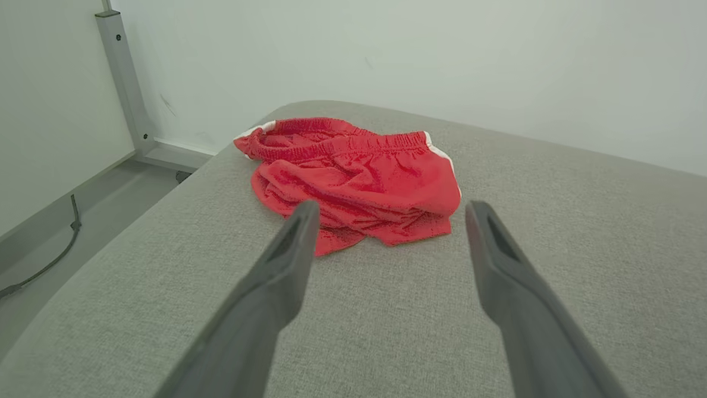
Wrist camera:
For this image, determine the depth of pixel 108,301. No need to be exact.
Around 0.27 m.
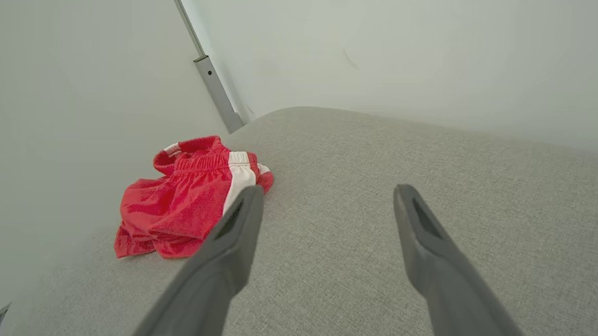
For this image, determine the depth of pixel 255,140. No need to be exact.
Around 0.48 m.
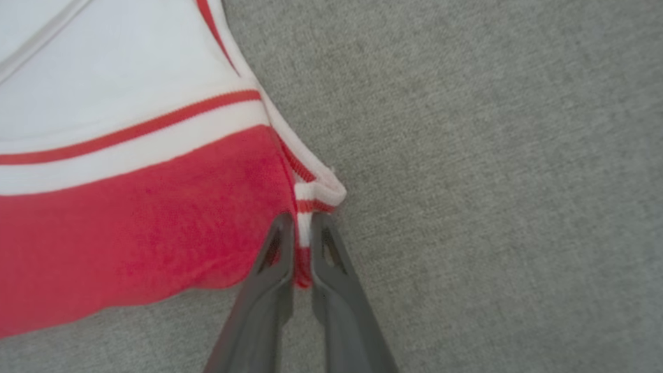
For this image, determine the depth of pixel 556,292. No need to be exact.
Around 0.09 m.
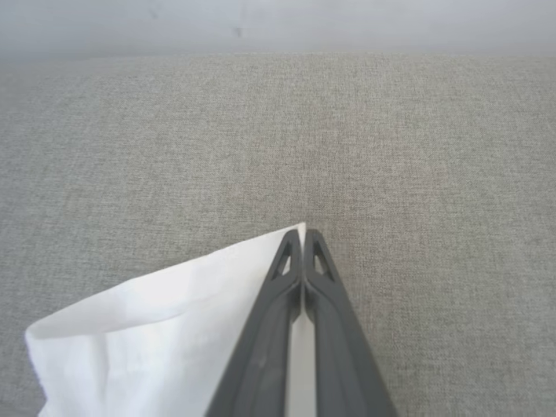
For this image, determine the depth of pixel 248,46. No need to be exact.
Around 0.33 m.
